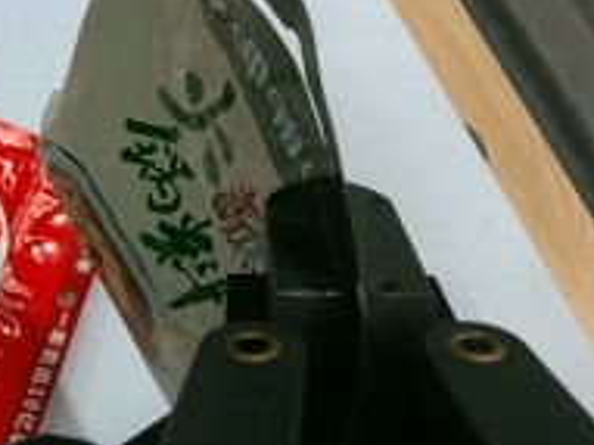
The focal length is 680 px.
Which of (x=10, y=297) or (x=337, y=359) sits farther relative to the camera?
(x=10, y=297)

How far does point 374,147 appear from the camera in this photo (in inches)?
17.35

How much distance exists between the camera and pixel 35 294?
0.316 m

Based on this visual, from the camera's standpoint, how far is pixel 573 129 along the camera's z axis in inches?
57.22

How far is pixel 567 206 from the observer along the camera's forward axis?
52.8 centimetres

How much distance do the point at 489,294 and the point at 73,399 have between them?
26.5cm

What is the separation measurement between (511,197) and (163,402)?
300mm

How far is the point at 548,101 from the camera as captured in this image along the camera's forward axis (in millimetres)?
1450

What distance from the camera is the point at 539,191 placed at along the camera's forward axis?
520mm

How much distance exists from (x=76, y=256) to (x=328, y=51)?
0.722ft

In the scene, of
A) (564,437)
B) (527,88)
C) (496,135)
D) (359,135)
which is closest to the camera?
(564,437)

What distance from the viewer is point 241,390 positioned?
6.4 centimetres

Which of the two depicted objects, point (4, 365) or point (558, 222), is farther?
point (558, 222)

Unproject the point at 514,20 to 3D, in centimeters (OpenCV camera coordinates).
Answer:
(47.5, -44.3, 148.2)

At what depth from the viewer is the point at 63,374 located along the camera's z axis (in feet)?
1.051

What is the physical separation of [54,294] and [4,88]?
11.6 cm

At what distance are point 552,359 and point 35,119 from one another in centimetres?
35.1

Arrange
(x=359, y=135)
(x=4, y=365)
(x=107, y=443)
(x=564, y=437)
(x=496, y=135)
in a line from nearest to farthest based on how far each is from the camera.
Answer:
(x=564, y=437), (x=4, y=365), (x=107, y=443), (x=359, y=135), (x=496, y=135)

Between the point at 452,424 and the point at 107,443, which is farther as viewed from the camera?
the point at 107,443

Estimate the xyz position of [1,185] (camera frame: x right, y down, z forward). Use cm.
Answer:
(-14.8, -1.9, 33.0)

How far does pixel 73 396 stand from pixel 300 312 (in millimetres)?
272

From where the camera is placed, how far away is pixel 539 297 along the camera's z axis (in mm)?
463

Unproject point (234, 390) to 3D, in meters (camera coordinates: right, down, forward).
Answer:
(-0.006, 0.016, 0.064)
